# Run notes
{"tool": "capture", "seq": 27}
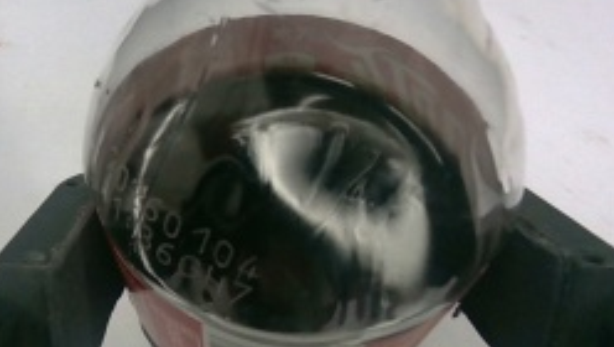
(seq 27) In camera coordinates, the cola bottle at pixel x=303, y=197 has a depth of 6.7 centimeters.
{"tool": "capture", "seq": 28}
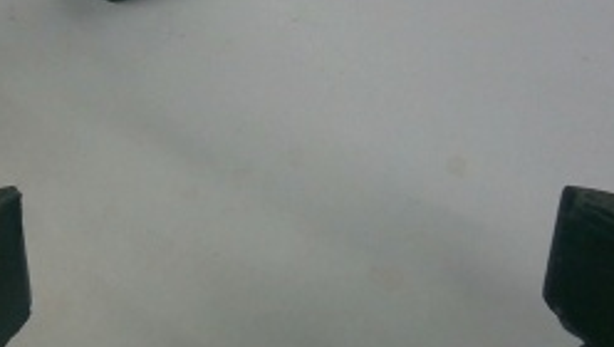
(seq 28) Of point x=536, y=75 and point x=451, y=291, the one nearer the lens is point x=451, y=291.
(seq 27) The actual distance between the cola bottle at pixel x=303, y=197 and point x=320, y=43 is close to 1.9 centimeters.
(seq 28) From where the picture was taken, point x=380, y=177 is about 16.8 centimeters away.
